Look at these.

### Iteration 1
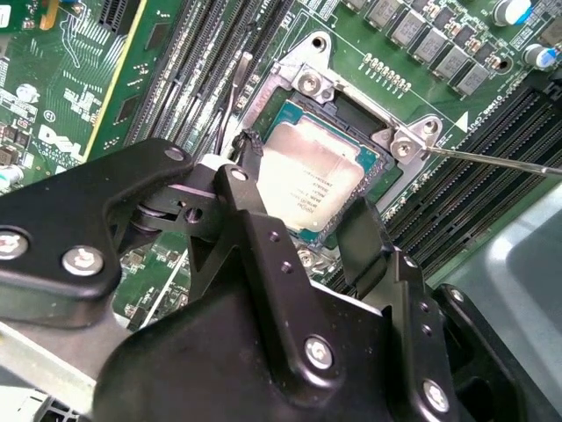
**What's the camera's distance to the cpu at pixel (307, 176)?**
14.9 cm

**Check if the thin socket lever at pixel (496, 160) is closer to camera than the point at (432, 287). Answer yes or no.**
yes

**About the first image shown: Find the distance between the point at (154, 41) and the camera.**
11.9 cm


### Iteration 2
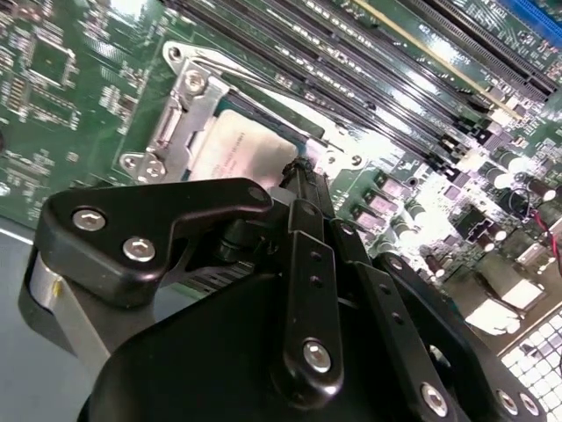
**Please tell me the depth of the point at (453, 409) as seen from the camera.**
6.7 cm

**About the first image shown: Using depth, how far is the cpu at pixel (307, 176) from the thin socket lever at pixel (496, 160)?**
7.0 cm

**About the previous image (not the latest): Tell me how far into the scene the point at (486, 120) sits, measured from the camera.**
14.0 cm


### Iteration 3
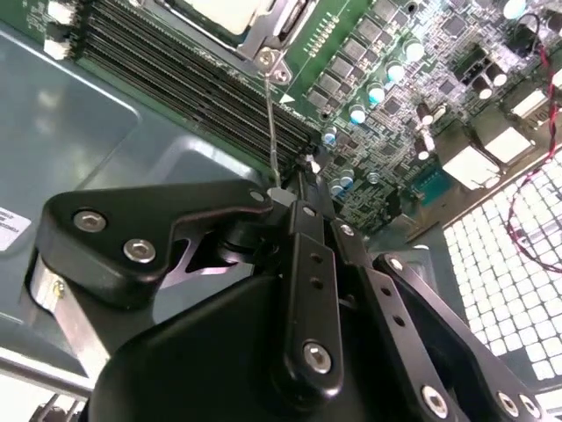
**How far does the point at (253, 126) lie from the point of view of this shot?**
21.0 cm

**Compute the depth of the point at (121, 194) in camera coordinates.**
8.6 cm

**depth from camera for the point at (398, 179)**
22.3 cm

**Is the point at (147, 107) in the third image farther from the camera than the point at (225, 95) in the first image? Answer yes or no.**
yes

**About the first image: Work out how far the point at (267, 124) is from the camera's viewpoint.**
14.6 cm

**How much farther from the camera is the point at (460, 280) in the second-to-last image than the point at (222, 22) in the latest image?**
3.3 cm

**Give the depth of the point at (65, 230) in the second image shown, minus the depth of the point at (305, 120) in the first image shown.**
-7.2 cm

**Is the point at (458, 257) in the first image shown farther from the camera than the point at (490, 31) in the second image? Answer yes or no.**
yes

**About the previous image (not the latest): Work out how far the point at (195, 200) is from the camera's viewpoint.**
9.7 cm

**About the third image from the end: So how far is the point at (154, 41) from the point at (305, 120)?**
6.2 cm

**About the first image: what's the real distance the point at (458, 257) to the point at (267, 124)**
11.4 cm

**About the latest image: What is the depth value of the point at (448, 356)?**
9.6 cm

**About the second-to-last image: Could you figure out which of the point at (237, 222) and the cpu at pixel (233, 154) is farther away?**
the cpu at pixel (233, 154)

